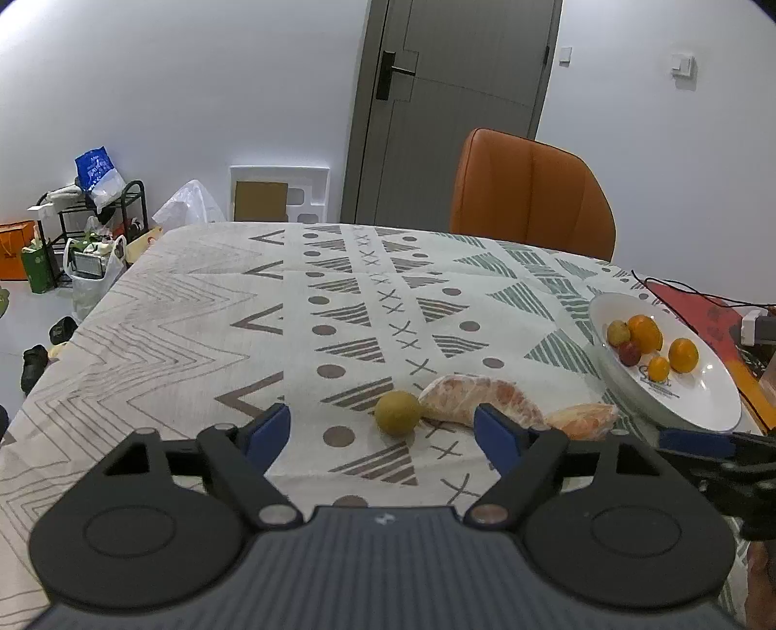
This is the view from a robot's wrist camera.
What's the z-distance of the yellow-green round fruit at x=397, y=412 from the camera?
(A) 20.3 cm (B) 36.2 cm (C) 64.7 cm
(A)
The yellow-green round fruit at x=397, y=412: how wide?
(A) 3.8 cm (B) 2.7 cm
(B)
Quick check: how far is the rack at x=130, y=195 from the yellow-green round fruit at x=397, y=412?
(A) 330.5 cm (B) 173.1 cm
(B)
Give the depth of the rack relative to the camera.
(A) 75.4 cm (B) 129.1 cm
(B)
